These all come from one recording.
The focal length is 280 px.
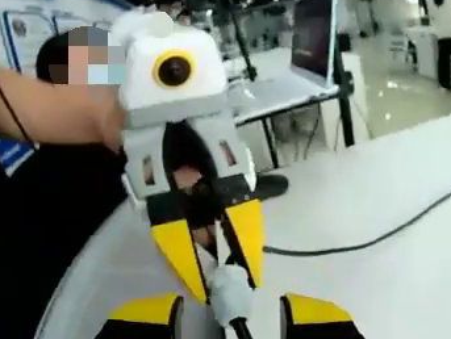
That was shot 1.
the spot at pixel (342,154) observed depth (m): 0.606
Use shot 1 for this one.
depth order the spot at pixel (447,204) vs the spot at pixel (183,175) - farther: spot at pixel (447,204)
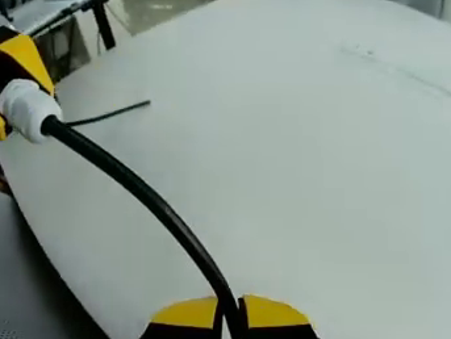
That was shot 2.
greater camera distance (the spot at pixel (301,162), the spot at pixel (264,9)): spot at pixel (264,9)
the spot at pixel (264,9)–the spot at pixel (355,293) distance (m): 0.709
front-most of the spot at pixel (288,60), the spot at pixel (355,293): spot at pixel (355,293)
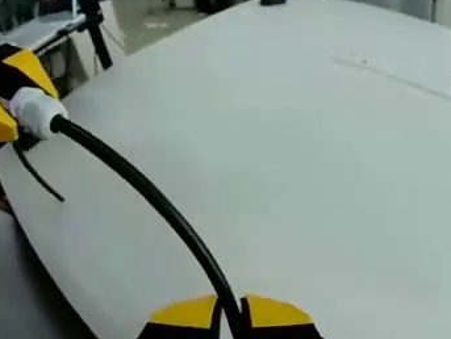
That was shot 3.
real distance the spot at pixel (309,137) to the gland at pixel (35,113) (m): 0.310
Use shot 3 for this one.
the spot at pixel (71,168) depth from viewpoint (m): 0.356
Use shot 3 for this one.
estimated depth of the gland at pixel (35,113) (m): 0.100
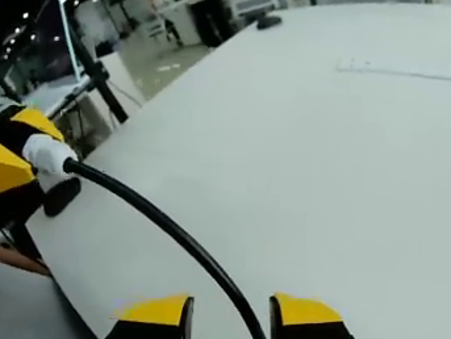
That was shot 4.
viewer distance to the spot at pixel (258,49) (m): 0.732
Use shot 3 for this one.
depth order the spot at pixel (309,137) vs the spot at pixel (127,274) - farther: spot at pixel (309,137)
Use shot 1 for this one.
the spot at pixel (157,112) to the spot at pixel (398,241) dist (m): 0.363
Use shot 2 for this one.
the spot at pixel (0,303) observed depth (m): 0.171
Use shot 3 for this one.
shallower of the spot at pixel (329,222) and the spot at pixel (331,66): spot at pixel (329,222)
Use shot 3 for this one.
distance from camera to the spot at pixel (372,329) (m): 0.177
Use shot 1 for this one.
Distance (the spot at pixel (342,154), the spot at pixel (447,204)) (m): 0.291
